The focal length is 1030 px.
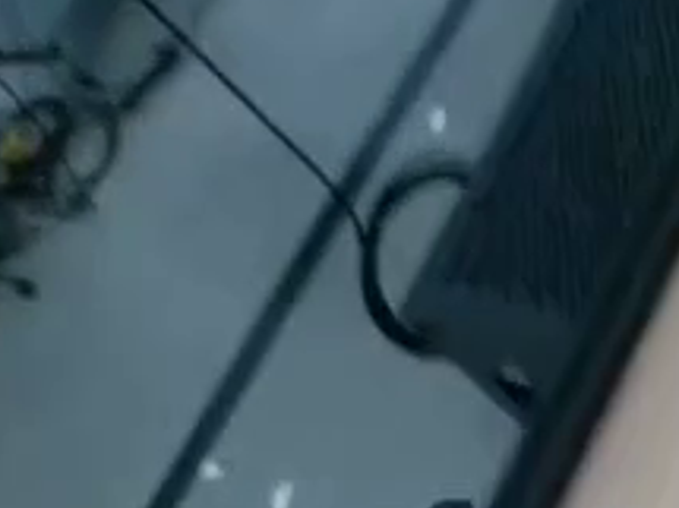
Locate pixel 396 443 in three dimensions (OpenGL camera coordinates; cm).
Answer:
(8.7, -28.3, -151.6)

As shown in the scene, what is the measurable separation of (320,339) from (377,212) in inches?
15.31

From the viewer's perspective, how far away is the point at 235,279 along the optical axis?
76.87 inches

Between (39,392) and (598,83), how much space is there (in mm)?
1545

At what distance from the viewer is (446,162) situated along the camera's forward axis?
1.466 metres

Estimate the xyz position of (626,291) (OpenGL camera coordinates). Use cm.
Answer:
(11.1, -1.4, -38.4)

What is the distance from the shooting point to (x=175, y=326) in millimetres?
1974

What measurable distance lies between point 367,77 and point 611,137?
1.287 meters

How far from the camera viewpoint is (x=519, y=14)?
6.256 ft

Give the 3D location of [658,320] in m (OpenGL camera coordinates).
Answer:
(0.124, -0.025, -0.383)

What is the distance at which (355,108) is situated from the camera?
2033 millimetres

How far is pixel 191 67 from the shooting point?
2453 millimetres

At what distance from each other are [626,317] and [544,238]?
1.376 ft

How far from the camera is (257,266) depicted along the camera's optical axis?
6.361 ft

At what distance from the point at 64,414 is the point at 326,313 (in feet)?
1.960

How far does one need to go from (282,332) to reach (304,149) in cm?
42.1

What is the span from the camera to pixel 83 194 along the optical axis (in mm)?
2417

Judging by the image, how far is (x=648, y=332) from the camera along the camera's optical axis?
38.3cm

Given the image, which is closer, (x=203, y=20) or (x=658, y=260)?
(x=658, y=260)
